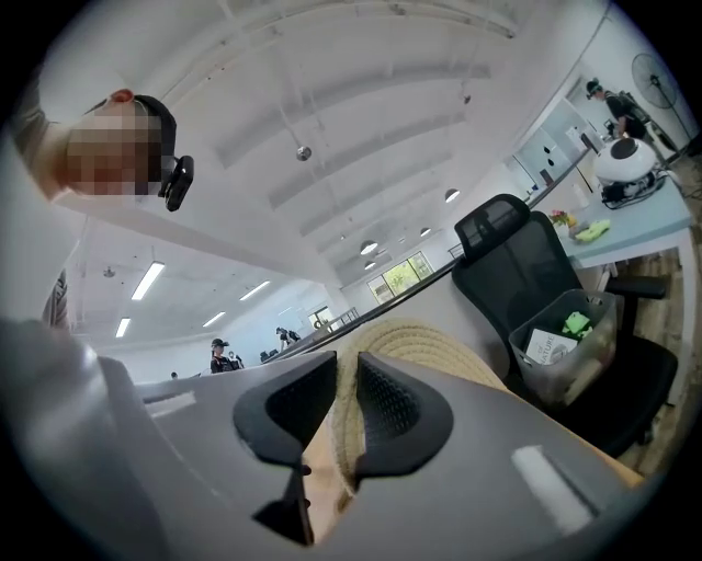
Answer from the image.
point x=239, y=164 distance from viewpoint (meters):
2.06
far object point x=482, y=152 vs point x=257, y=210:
point x=482, y=152
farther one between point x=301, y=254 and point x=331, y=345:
point x=301, y=254
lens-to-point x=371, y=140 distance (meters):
3.08
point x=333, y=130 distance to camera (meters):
2.45
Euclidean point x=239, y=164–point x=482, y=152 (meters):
6.05
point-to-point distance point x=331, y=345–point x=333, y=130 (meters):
3.43
